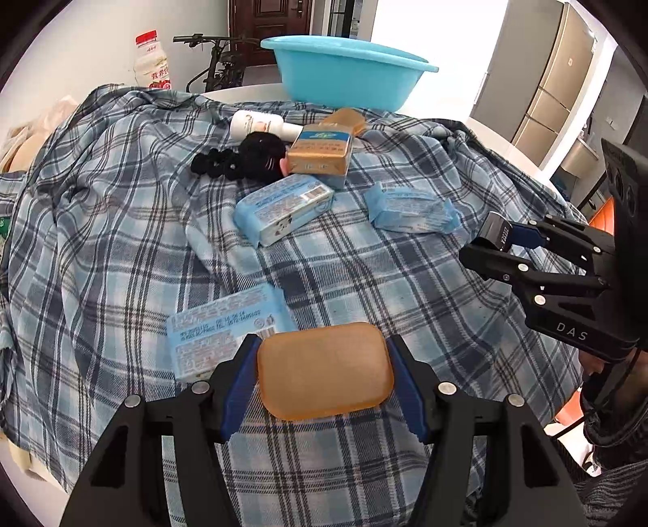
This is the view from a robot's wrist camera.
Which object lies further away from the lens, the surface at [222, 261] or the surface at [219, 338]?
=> the surface at [222, 261]
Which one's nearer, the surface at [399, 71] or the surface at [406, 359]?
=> the surface at [406, 359]
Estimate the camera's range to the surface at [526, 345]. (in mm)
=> 164 mm
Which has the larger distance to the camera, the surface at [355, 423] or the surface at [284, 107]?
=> the surface at [284, 107]
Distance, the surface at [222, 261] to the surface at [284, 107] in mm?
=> 289 mm
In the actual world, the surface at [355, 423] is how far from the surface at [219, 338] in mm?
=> 96 mm
